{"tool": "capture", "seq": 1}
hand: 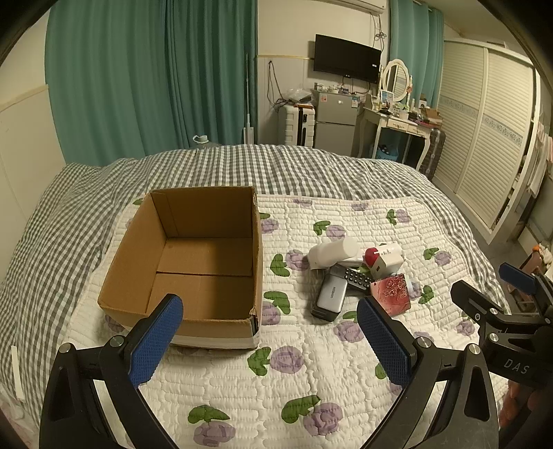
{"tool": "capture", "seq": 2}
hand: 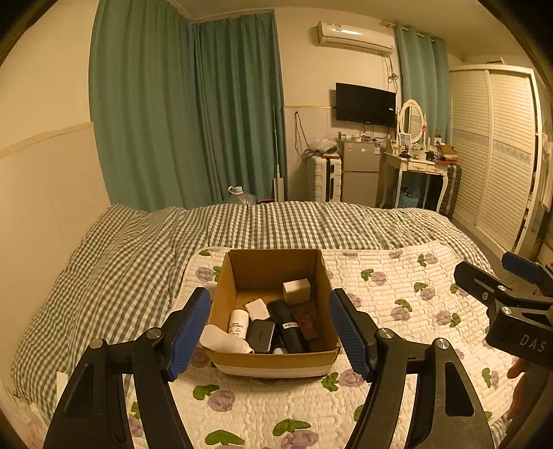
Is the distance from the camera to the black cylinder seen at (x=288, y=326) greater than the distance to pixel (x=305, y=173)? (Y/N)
N

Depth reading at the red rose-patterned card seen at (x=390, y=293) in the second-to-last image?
30.5 centimetres

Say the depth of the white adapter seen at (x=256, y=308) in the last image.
39.8 centimetres

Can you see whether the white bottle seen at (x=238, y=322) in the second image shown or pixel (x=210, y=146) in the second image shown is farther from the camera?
pixel (x=210, y=146) in the second image shown

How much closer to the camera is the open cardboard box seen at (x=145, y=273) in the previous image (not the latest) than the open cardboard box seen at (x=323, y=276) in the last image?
7.2 centimetres

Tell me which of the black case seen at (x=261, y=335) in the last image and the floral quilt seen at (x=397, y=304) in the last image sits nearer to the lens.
the black case

